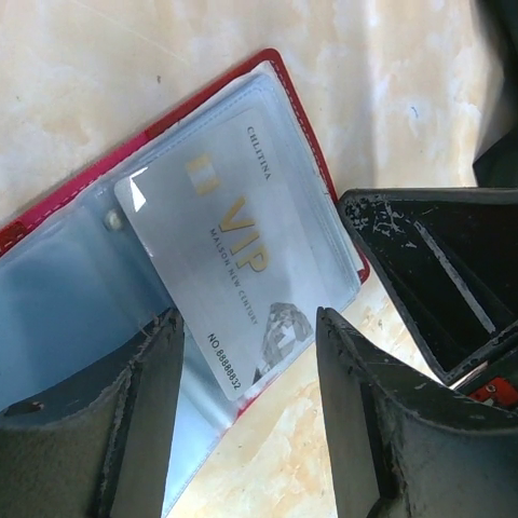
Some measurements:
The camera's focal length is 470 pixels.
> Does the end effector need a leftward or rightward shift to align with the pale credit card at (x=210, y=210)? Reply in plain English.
Left.
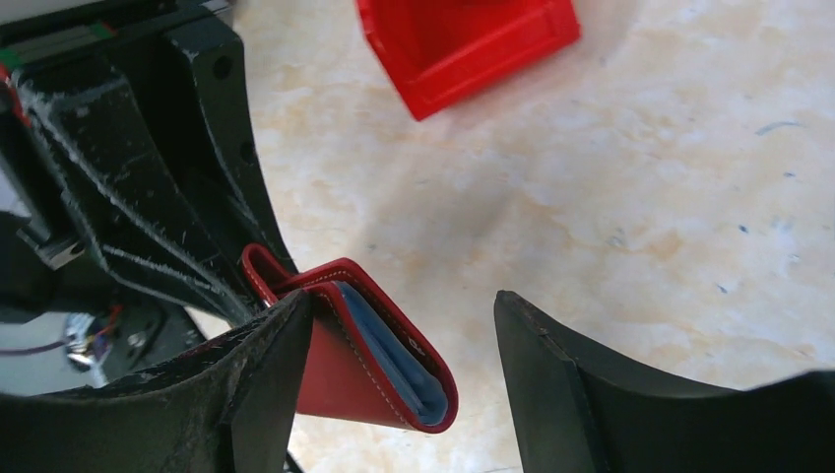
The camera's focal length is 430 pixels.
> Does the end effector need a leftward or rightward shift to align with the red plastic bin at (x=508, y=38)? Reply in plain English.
Right.
